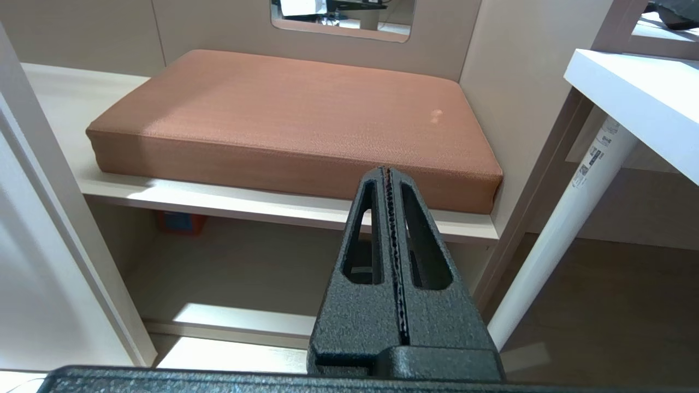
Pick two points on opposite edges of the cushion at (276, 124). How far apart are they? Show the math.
True span ≈ 64.9 cm
Edges: (112, 106), (490, 148)
Apparent span = √((490 - 112)² + (148 - 106)²) = 380 px
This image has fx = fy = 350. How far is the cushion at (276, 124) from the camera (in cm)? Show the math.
Distance from the camera = focal length · true span / apparent span = 350 · 64.9 / 380 = 59.8 cm
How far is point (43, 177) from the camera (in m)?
0.427
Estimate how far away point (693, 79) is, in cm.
32.3
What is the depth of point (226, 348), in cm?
76.5
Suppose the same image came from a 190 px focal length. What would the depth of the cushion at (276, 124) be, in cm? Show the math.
Distance from the camera = focal length · true span / apparent span = 190 · 64.9 / 380 = 32.5 cm
